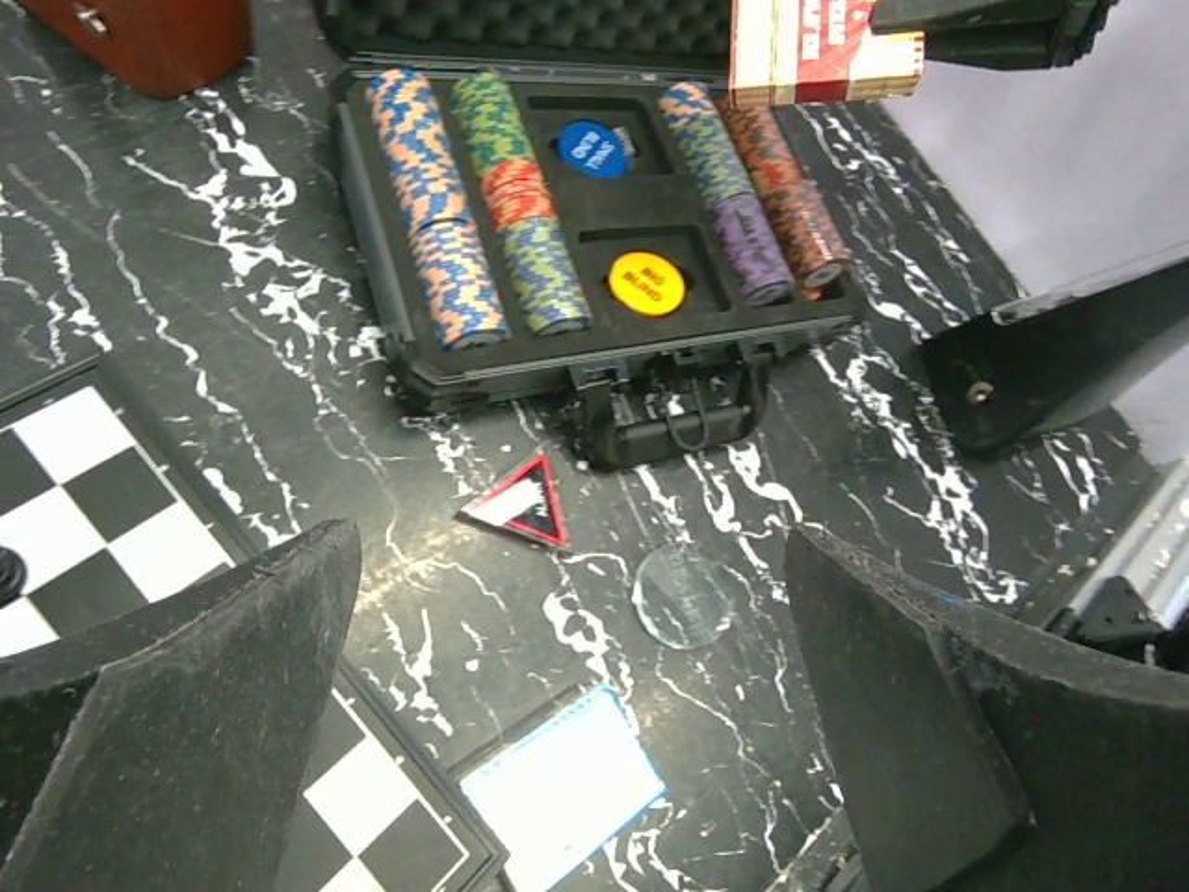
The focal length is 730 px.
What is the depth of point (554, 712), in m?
0.381
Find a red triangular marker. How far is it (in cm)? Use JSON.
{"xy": [517, 506], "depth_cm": 41.9}
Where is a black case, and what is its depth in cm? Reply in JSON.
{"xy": [601, 60], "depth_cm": 49.8}
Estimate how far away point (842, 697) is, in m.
0.119
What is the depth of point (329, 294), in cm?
42.9
